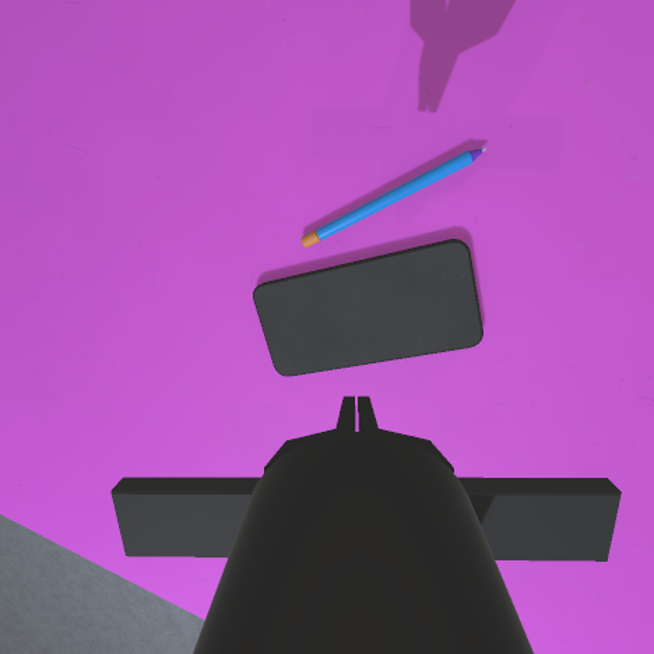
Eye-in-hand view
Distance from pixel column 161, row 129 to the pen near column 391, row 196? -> 16.4 cm.
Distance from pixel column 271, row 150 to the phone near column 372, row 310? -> 12.4 cm.
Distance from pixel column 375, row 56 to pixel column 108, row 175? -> 20.1 cm.
